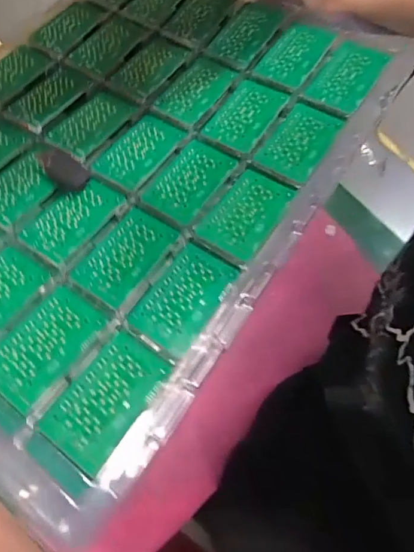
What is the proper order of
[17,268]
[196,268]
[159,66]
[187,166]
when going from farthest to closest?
1. [159,66]
2. [187,166]
3. [196,268]
4. [17,268]

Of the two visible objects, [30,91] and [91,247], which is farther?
[30,91]

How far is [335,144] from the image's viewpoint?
20.67 inches

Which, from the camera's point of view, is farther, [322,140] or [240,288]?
[322,140]

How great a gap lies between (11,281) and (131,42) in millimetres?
366

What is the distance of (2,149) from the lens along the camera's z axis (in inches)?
17.76

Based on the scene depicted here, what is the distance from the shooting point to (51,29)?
546 millimetres

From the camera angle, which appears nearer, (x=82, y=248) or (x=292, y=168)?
(x=82, y=248)

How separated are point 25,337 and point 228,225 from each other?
0.228 metres

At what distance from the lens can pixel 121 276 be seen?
0.416 m

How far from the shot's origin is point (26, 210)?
0.423 m

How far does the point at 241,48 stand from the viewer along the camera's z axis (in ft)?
1.837

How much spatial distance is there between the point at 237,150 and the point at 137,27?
238 mm

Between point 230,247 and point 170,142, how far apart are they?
0.149 metres

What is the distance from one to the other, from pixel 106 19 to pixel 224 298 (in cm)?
42.1

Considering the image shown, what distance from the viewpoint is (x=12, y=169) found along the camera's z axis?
17.44 inches

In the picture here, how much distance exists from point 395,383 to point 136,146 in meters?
0.344

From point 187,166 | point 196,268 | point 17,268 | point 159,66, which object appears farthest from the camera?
point 159,66

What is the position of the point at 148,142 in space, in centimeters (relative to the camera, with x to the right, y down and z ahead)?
(-7.0, -15.6, 49.3)

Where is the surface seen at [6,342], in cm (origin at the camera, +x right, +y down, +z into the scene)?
(-17.4, 5.8, 35.9)

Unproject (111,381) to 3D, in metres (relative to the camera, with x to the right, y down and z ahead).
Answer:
(-0.083, 0.088, 0.371)

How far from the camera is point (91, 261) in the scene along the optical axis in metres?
0.416

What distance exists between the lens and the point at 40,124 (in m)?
0.472
